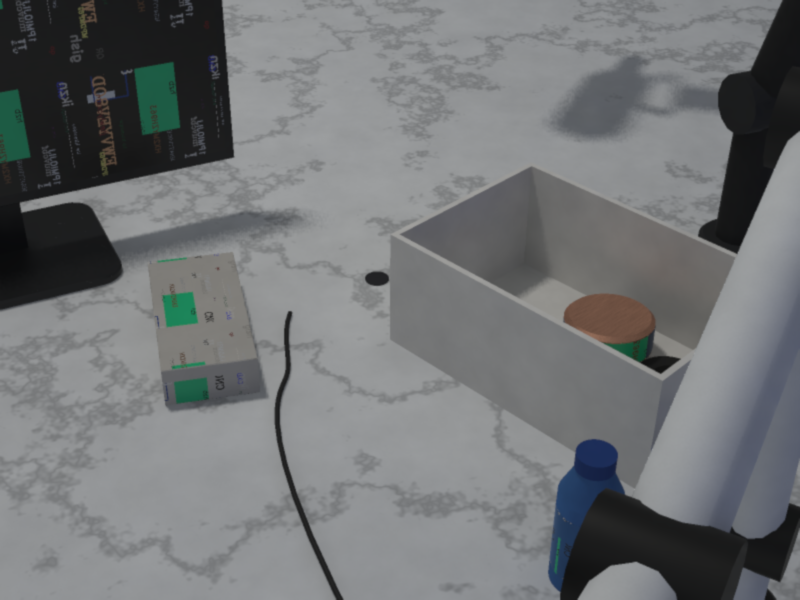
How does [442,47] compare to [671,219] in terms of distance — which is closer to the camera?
[671,219]

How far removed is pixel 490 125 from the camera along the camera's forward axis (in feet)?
5.11

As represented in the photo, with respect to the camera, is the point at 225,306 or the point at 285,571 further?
the point at 225,306

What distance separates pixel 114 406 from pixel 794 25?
70.4 cm

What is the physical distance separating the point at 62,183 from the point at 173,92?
0.15 metres

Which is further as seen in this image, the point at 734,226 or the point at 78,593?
the point at 734,226

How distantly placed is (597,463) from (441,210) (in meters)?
0.37

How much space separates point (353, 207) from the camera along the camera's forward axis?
138.3cm

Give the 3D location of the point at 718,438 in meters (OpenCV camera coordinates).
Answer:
(0.126, 0.055, 0.479)

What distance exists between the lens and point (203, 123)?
1.29m

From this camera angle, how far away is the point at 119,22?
46.90 inches

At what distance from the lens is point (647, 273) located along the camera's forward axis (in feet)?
3.82

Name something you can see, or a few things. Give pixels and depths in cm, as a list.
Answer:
- box [202,329]: 111.9 cm

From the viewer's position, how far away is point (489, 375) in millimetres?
1086

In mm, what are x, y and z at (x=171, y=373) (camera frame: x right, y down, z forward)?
(-203, 65, 1071)

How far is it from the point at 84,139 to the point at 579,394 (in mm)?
580

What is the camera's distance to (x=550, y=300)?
1.23 metres

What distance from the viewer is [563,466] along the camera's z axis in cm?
102.9
